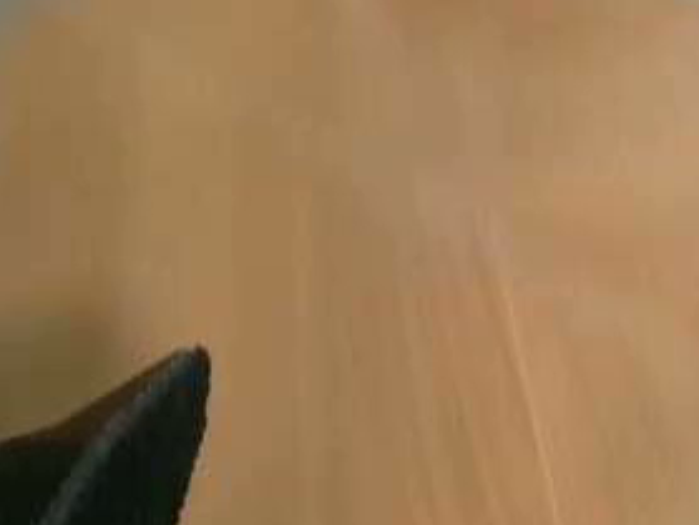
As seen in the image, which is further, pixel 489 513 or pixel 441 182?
pixel 441 182

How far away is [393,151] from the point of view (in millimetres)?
664

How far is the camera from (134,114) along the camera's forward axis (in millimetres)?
750

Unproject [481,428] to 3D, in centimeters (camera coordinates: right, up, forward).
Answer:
(8.3, -7.8, 49.9)

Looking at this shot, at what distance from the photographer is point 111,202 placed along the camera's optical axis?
2.235 ft

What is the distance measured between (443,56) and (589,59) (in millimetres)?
126

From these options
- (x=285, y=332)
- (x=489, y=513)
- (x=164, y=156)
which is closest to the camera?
(x=489, y=513)

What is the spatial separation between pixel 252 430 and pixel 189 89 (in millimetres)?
308

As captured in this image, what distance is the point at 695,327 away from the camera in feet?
1.674

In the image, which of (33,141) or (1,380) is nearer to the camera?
(1,380)

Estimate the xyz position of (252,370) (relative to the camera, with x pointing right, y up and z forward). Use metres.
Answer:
(-0.063, -0.056, 0.560)

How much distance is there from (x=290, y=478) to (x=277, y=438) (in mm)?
26

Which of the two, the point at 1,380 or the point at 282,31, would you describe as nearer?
the point at 1,380

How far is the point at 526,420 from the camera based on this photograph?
496 millimetres

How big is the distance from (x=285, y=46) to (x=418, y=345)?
312 millimetres

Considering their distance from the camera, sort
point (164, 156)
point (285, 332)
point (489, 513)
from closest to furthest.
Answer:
point (489, 513)
point (285, 332)
point (164, 156)

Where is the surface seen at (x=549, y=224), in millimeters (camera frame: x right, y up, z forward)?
(147, 21, 587)

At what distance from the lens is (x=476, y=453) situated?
1.608 feet

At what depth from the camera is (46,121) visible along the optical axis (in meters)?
0.765

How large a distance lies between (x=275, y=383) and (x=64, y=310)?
175 millimetres

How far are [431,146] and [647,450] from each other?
0.271 metres

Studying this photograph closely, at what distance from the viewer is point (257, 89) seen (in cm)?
74.1

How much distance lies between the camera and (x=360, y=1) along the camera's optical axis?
799 millimetres
